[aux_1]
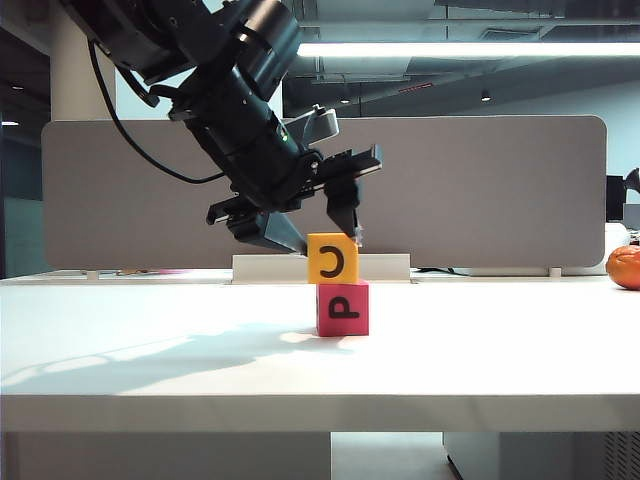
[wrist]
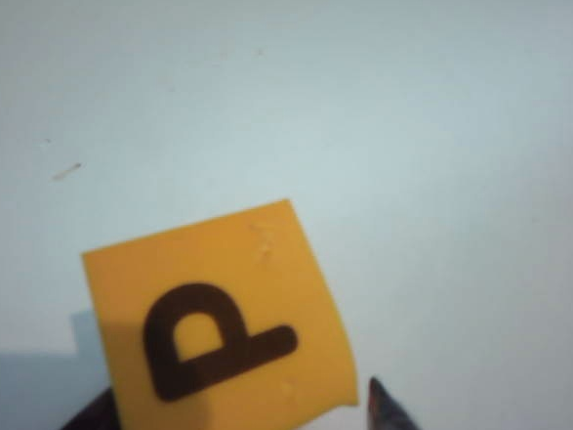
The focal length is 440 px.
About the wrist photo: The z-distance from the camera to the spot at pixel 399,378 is 20.3cm.
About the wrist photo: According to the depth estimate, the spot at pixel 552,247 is 26.0cm from the camera.
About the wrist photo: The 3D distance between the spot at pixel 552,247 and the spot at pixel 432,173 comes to 8.2cm.
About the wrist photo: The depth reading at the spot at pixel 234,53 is 27.1cm.
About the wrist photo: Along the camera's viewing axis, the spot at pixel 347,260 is 22.4cm out.
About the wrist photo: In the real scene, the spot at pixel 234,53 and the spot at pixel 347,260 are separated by 14.4cm, point to point.
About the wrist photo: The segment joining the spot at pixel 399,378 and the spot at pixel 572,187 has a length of 18.3cm.
